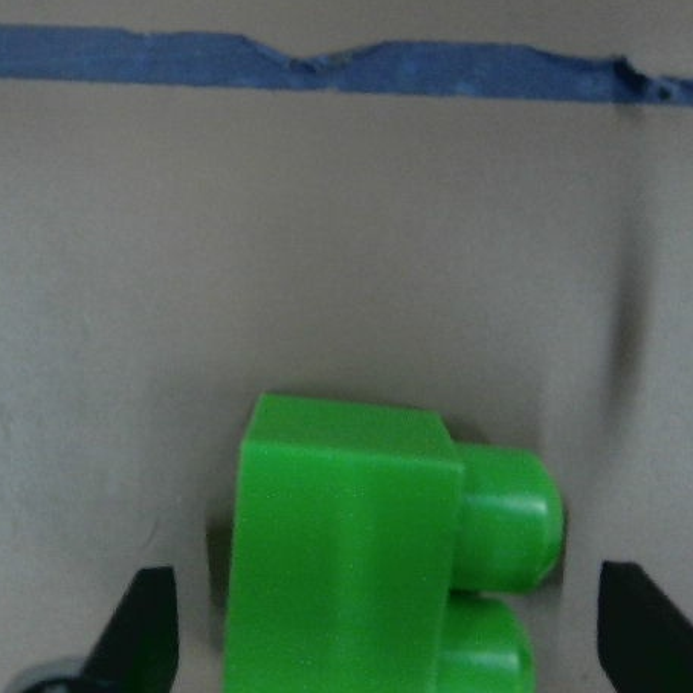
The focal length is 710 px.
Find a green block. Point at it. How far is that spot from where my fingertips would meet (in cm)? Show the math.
Where the fingertips would meet: at (383, 582), depth ~ 16.0 cm
Green block: at (367, 510), depth ~ 11.8 cm
Forward = object depth - fingertip depth = 11.8 - 16.0 = -4.2 cm
Right of the fingertips ~ -0.6 cm
Down from the fingertips ~ -2.7 cm
Distance = sqrt(forward**2 + right**2 + down**2) = sqrt((-4.2)**2 + (-0.6)**2 + (-2.7)**2) = 5.0 cm
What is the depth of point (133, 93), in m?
0.139
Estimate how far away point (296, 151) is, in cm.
14.0
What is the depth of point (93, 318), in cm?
14.7
